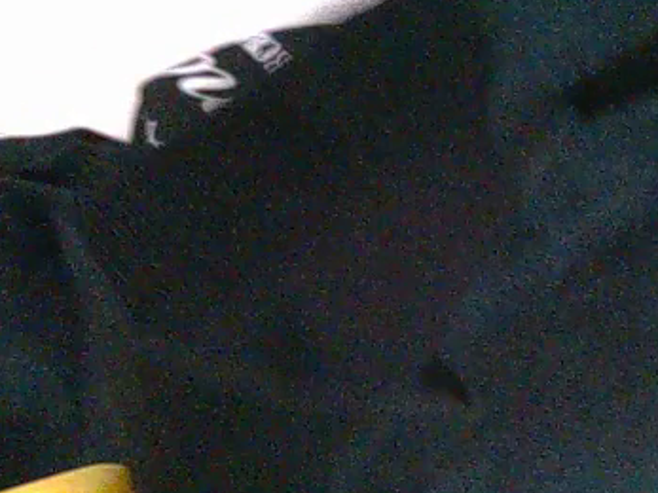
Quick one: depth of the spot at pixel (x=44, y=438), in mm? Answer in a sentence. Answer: In camera coordinates, the spot at pixel (x=44, y=438) has a depth of 209 mm.
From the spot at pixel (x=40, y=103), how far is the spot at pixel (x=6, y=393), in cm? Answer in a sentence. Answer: A string stretched from the spot at pixel (x=40, y=103) to the spot at pixel (x=6, y=393) would measure 20.1 cm.
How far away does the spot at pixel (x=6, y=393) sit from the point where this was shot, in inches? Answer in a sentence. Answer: The spot at pixel (x=6, y=393) appears at a camera distance of 8.3 in.
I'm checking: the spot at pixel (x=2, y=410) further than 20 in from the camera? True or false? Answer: False.
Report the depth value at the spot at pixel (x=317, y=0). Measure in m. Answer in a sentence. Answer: Seen from the camera, the spot at pixel (x=317, y=0) lies at a depth of 0.557 m.
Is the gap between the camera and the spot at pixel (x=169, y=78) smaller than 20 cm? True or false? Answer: False.
